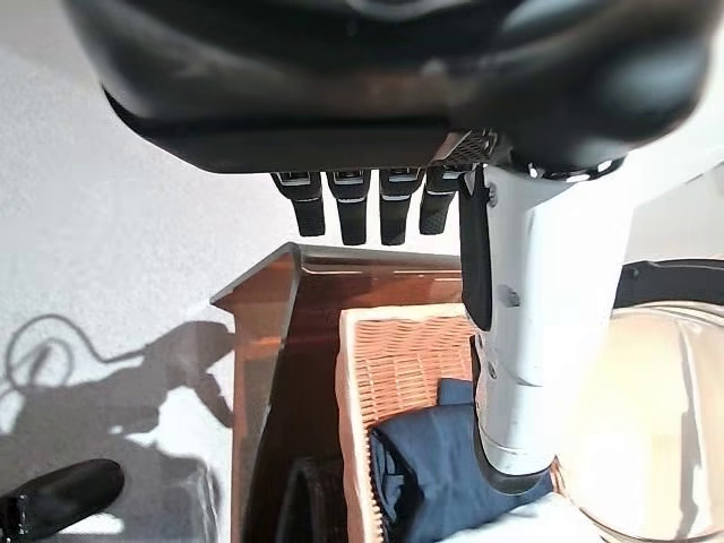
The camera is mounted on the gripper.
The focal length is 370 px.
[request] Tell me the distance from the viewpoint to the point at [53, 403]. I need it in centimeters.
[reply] The camera is 45.6 centimeters from the point at [53, 403].
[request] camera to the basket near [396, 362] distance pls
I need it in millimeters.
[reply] Somewhere near 312 millimeters.
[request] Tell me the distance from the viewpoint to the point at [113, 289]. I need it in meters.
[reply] Estimated at 0.540 meters.
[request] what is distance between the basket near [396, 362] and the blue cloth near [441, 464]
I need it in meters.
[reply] Estimated: 0.083 meters.
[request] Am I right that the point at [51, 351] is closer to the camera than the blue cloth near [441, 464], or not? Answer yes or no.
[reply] No.
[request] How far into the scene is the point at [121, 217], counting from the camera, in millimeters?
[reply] 585 millimeters.
